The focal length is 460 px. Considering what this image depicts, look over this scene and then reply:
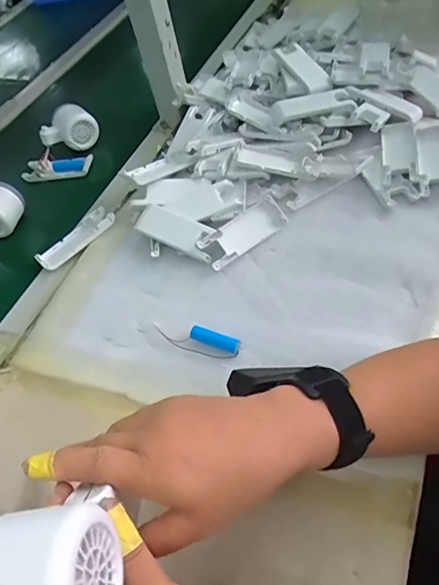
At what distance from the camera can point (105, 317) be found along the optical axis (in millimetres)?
497

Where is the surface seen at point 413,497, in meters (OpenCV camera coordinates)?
(0.146, 0.154, 0.349)

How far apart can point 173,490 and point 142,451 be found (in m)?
0.027

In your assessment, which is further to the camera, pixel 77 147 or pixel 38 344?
pixel 77 147

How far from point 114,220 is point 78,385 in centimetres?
21.2

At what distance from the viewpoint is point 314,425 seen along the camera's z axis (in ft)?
0.940

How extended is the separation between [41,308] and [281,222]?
288 mm

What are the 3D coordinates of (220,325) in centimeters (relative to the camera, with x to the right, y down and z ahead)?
(0.1, 3.4, 47.0)

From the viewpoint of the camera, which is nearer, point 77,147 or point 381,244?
point 381,244

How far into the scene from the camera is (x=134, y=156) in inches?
28.14

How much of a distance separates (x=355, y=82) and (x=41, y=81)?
57.5 centimetres

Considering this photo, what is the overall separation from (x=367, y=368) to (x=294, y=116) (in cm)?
37.4

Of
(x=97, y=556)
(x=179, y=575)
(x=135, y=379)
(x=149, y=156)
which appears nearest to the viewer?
(x=97, y=556)

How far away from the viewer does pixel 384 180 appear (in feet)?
1.786

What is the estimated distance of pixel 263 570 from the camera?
0.336 metres

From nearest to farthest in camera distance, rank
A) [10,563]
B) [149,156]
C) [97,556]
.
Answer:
[10,563] < [97,556] < [149,156]

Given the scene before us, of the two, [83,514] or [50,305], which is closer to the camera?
[83,514]

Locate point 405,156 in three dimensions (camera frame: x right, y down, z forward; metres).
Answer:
(0.220, -0.160, 0.547)

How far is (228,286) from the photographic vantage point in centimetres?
50.2

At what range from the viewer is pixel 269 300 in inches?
19.19

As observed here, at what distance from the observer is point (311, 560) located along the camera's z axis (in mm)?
339

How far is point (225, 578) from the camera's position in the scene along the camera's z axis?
334 mm

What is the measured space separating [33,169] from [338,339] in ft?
1.663
